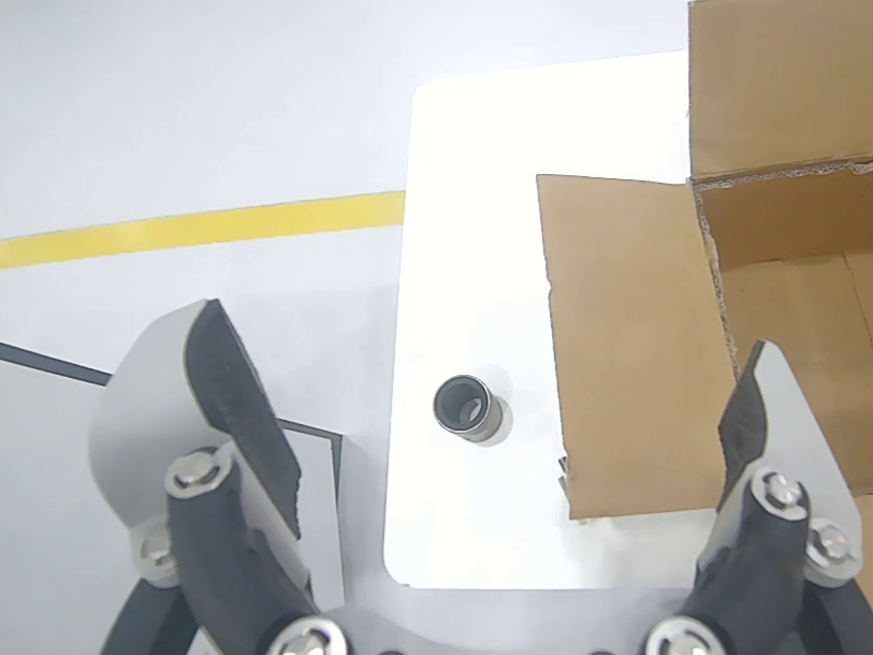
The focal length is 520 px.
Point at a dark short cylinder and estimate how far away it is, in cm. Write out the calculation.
Location: (466, 408)
Endpoints: (447, 430), (488, 389)
Size in pixels = sqrt((488 - 447)^2 + (430 - 389)^2) = 58 px
Physical size ≈ 4.9 cm
Depth = focal length * physical size / size in pixels = 520 * 4.9 / 58 = 43.9 cm
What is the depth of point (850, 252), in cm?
50.8
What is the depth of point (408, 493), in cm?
49.4
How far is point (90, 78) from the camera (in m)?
1.620
